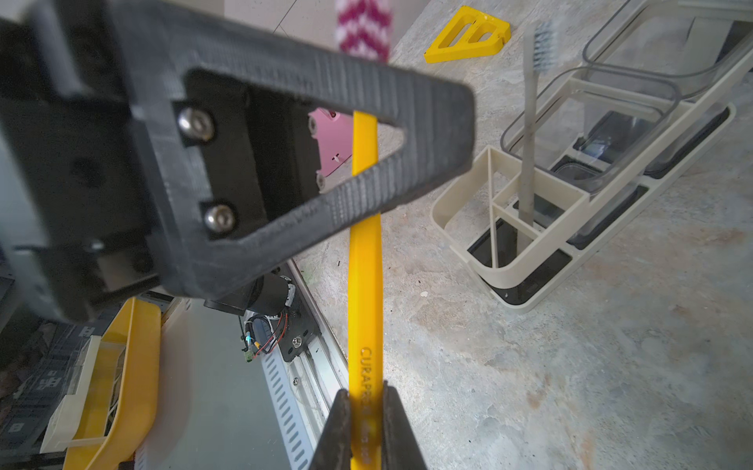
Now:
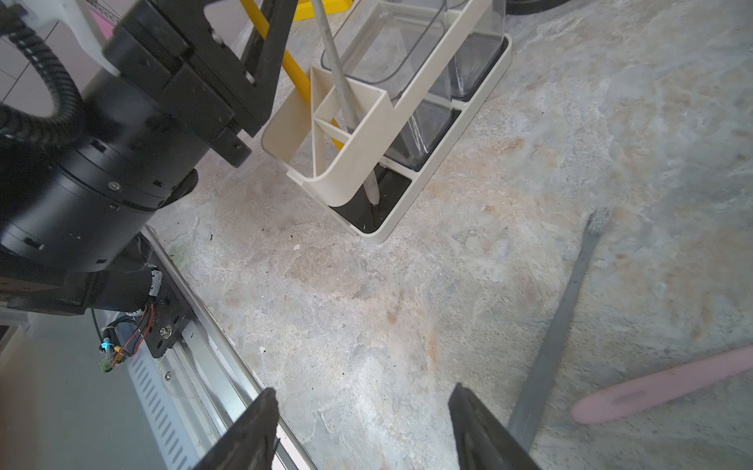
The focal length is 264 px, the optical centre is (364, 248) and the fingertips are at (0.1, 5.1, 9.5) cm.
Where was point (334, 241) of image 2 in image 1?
[466, 298]
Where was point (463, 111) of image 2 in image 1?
[652, 188]
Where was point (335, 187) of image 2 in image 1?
[510, 276]
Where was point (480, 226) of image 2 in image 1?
[665, 329]
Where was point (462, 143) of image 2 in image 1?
[644, 223]
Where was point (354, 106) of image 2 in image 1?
[532, 192]
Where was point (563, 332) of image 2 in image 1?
out of view
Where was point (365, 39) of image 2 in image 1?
[545, 113]
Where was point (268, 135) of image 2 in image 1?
[437, 207]
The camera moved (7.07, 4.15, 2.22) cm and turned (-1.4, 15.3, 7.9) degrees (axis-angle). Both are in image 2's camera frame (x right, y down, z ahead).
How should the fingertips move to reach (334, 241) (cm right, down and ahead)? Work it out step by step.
Match in image 1: (466, 298)
Lens distortion: small
Corrected for the turn = (466, 298) rotated by (1.4, -15.3, -7.9) degrees = (396, 279)
Parallax in x = 396 − 334 = 62 px
Pixels from centre = 396 − 364 = 32 px
Depth = (focal length × move right − pixels from centre × move ahead) / parallax = (264 × 7.07 − 32 × 2.22) / 62 = (1866.48 − 71.04) / 62 = 1795.44 / 62 = 29.0 cm
Right of the camera = (x − centre x) × depth / focal length = (334 − 364) × 29.0 / 264 = -3.3 cm
Down from the camera = (y − centre y) × depth / focal length = (241 − 248) × 29.0 / 264 = -0.8 cm
Offset = (right, down, depth) − fingertips = (-3.3, -0.8, 29.0) − (0.1, 5.1, 9.5) = (-3.4, -5.9, 19.5) cm
Is that point where the fingertips would close? no
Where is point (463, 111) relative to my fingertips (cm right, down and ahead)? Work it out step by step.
Match in image 1: (652, 188)
Lens distortion: small
Corrected for the turn = (652, 188) rotated by (1.4, -15.3, -7.9) degrees = (523, 167)
Parallax in x = 523 − 463 = 60 px
Pixels from centre = 523 − 364 = 159 px
Depth = (focal length × move right − pixels from centre × move ahead) / parallax = (264 × 7.07 − 159 × 2.22) / 60 = (1866.48 − 352.98) / 60 = 1513.5 / 60 = 25.2 cm
Right of the camera ≈ 9.5 cm
Down from the camera ≈ -12.4 cm
Offset = (right, down, depth) − fingertips = (9.5, -12.4, 25.2) − (0.1, 5.1, 9.5) = (9.4, -17.5, 15.7) cm
Is that point where the fingertips would close? no
